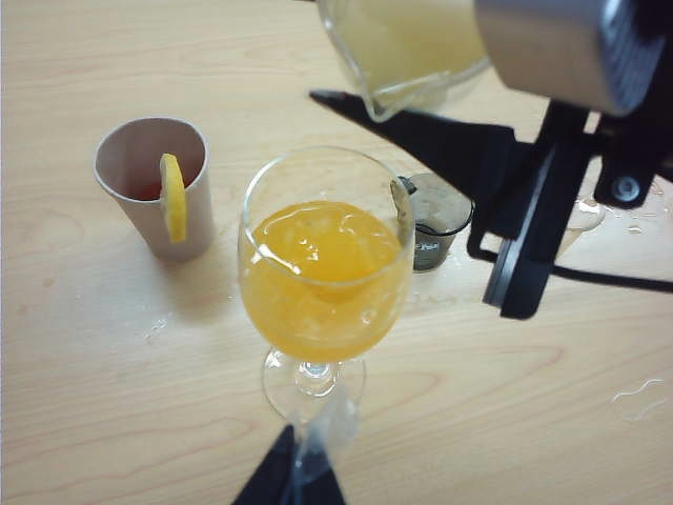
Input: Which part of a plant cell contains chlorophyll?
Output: The chloroplasts
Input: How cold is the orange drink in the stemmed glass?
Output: The photo can't tell me the drink's temperature.
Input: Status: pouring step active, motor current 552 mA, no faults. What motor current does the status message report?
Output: The reported motor current is 552 mA.
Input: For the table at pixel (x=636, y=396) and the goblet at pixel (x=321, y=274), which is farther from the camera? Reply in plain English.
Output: The more distant is the table.
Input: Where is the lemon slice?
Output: On the rim of the left cup
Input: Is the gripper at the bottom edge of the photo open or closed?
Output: I can't tell for sure, because only its dark tip is visible at the bottom edge.
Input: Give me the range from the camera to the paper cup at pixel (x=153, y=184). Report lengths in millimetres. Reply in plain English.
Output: Maybe 374 millimeters.
